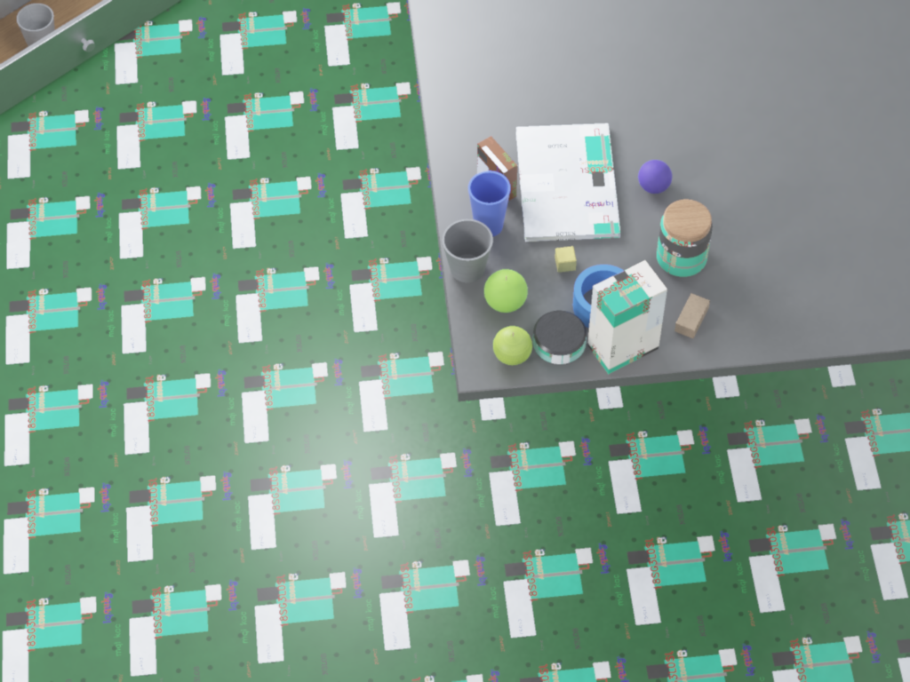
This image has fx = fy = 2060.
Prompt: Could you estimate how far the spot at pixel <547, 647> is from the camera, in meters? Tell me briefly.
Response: Looks like 3.84 m.

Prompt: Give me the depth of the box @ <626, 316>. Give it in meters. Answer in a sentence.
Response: The camera is 3.15 m from the box @ <626, 316>.

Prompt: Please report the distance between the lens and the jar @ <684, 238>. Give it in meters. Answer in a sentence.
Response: I'd say 3.28 m.

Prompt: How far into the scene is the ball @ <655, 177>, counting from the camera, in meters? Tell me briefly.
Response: 3.42 m, roughly.

